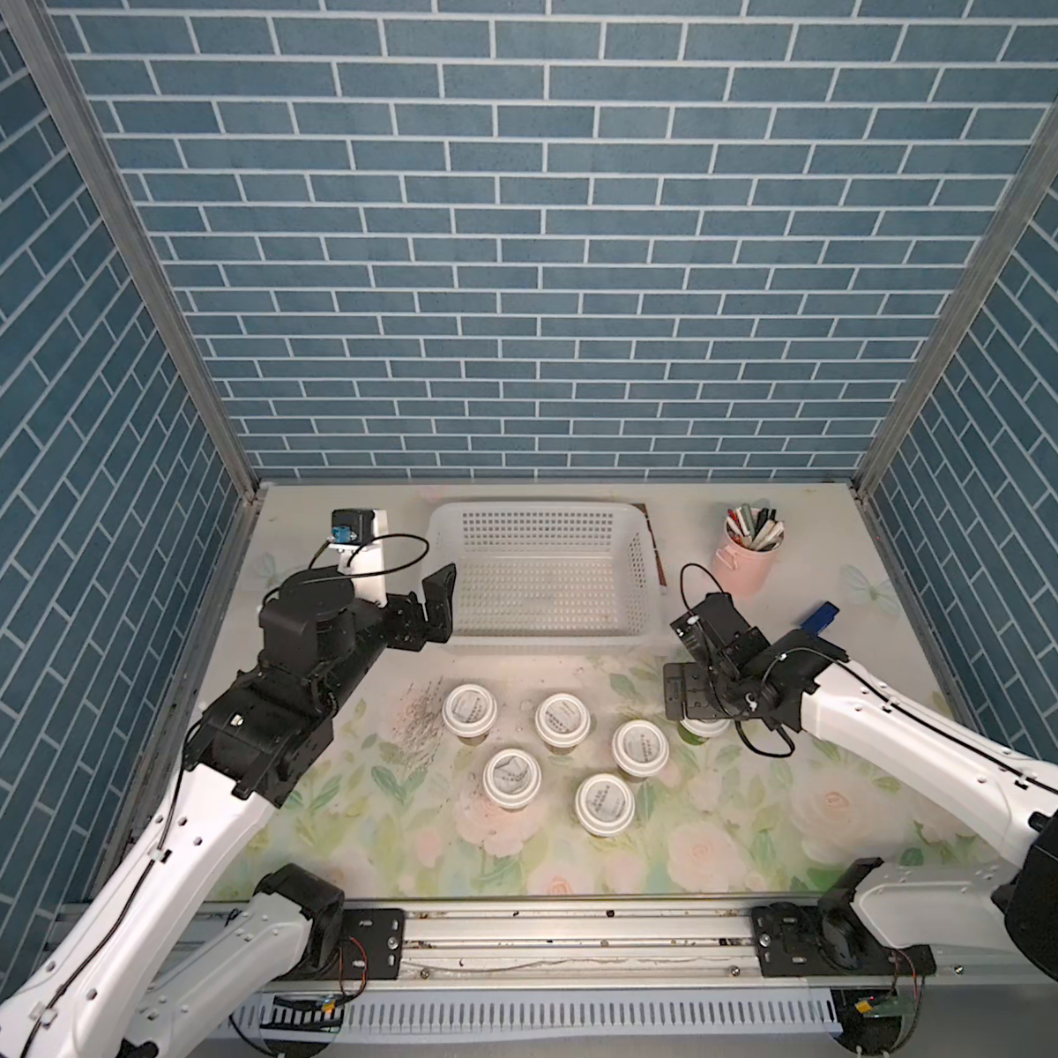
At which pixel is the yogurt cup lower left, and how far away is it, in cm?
(512, 778), 81.6 cm
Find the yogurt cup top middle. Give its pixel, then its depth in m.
(562, 721), 0.863 m
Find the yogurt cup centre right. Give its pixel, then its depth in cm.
(640, 749), 84.2 cm
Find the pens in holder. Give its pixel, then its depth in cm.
(757, 530), 103.4 cm
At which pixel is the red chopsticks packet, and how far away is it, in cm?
(654, 537), 113.7 cm
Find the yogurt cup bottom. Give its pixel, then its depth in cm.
(604, 804), 79.3 cm
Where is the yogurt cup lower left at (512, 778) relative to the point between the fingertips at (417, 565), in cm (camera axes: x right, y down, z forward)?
10.0, 27.3, 11.0
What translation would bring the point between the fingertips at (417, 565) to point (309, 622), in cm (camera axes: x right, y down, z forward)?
-4.0, 3.3, -22.6
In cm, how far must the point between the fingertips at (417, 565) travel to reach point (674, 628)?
28.4
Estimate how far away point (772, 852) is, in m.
0.82
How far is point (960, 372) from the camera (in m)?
1.01
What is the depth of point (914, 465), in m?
1.14
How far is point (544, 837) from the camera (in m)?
0.83
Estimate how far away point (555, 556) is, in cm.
111.6
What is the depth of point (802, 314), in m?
1.00
